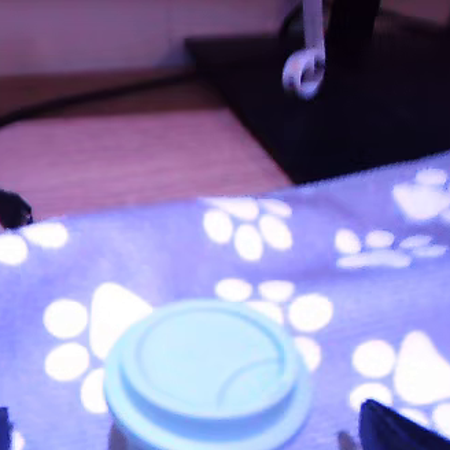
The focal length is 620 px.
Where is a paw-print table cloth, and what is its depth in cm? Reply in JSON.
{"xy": [428, 283], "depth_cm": 16.9}
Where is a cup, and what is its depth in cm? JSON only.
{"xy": [205, 379], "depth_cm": 10.2}
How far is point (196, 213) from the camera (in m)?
0.178
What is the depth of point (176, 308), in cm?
11.7
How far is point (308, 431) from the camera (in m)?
0.146
